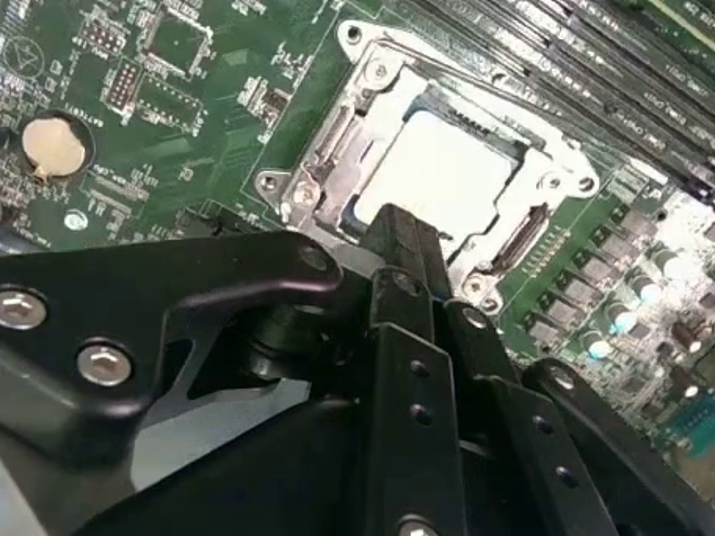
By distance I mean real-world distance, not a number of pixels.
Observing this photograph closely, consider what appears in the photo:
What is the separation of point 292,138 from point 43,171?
8.5 centimetres

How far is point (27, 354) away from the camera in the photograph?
0.215 ft

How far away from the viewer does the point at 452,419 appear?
0.279 feet

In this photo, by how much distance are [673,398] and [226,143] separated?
212mm

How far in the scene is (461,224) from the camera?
0.217 meters

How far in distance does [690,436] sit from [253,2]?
24.5cm

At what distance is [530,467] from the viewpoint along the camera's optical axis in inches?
3.25

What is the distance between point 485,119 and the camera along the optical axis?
0.673 ft

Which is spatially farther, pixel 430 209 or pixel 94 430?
pixel 430 209

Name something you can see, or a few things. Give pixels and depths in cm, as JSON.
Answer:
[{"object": "cpu", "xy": [441, 170], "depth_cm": 20.7}]

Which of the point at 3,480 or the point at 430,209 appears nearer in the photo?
the point at 3,480

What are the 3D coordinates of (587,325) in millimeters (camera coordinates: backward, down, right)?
(-246, 23, 91)

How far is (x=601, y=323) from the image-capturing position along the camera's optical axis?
245mm

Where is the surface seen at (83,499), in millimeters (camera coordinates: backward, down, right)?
(-65, 25, -29)

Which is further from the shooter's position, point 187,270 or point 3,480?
point 187,270

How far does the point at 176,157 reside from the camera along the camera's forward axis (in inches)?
8.37

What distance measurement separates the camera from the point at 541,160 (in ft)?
0.681

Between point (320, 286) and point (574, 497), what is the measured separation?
0.053 meters
